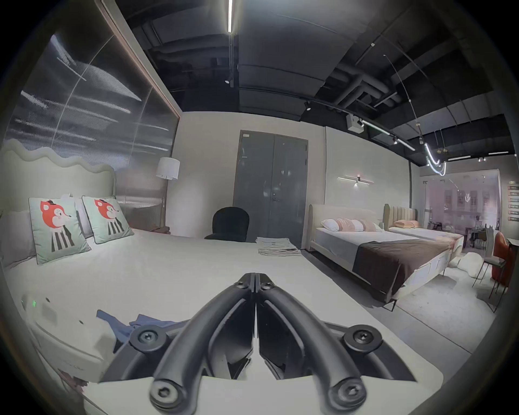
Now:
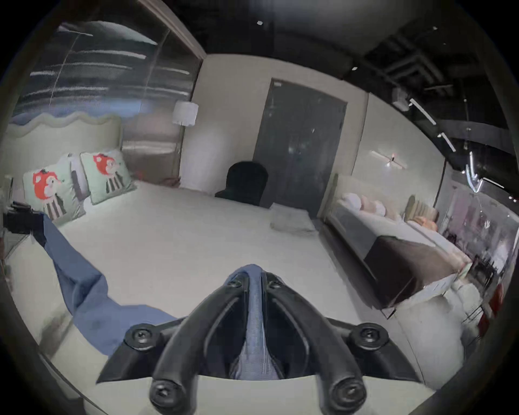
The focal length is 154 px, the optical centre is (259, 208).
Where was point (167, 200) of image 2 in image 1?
[165, 242]
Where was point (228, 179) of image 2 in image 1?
[214, 225]
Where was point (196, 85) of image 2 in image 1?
[175, 142]
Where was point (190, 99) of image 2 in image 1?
[170, 155]
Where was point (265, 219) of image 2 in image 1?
[254, 248]
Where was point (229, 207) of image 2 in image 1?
[220, 244]
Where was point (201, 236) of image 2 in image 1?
[203, 263]
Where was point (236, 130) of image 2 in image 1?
[214, 181]
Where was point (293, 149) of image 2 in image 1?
[267, 192]
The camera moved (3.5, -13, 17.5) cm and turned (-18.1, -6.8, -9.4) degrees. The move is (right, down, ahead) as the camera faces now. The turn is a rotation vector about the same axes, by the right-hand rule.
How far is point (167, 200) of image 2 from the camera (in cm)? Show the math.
Same point in image 1: (165, 242)
Lens distortion: too large to triangulate
Estimated depth ≈ 94.9 cm
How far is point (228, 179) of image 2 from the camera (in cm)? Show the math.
Same point in image 1: (214, 225)
Lens distortion: small
With the camera's turn undone = (214, 225) rotated by (18.1, 6.8, 9.4) degrees = (234, 170)
Shift in y = 170 − 179 = -9 px, too small to triangulate
Estimated depth ≈ 177.3 cm
